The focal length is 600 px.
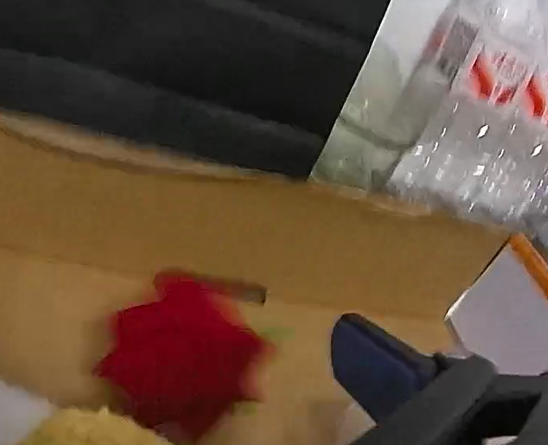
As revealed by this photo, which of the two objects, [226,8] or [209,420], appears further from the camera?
[226,8]

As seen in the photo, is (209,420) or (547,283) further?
(547,283)

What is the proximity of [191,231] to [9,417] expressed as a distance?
14.3 cm

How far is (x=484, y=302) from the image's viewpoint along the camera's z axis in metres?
0.33

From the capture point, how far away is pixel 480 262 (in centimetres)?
33.2

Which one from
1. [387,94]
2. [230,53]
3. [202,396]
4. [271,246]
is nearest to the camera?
[202,396]

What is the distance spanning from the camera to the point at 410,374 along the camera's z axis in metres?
0.11

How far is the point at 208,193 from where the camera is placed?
0.853ft

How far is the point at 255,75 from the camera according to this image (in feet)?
1.05

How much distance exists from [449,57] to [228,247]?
0.25m

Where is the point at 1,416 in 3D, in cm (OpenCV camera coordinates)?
(-6.9, 5.3, 13.8)

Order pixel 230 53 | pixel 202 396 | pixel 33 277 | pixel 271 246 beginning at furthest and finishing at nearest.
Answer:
pixel 230 53 > pixel 271 246 > pixel 33 277 > pixel 202 396

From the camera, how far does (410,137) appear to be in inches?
17.39

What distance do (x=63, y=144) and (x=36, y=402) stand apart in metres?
0.12

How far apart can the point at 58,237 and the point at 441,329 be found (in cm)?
22.7

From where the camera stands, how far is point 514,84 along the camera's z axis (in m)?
0.43

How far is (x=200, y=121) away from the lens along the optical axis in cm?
32.9

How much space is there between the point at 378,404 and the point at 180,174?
0.505ft

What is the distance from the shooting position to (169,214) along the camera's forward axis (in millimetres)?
262

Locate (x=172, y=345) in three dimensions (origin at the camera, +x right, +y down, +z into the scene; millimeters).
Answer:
(-39, 49, 231)

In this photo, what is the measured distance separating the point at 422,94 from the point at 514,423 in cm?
38.1

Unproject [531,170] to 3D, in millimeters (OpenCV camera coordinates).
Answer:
(233, -41, 495)

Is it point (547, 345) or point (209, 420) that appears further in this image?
point (547, 345)
